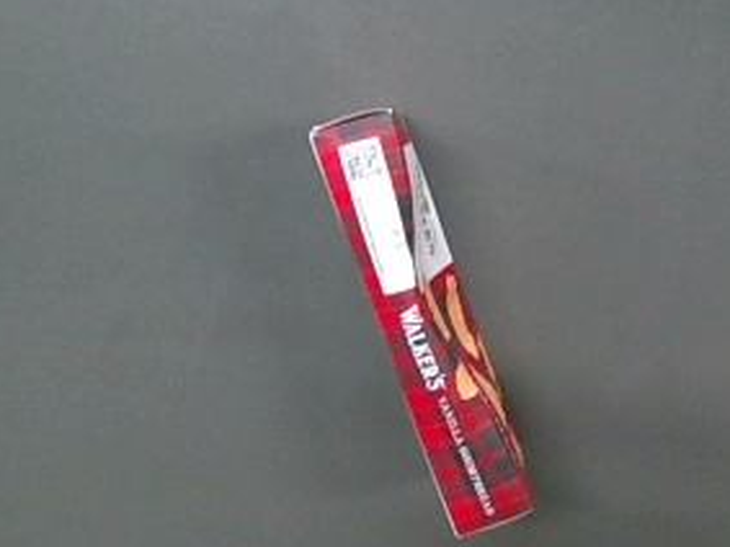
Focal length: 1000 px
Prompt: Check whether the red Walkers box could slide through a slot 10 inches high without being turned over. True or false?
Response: True.

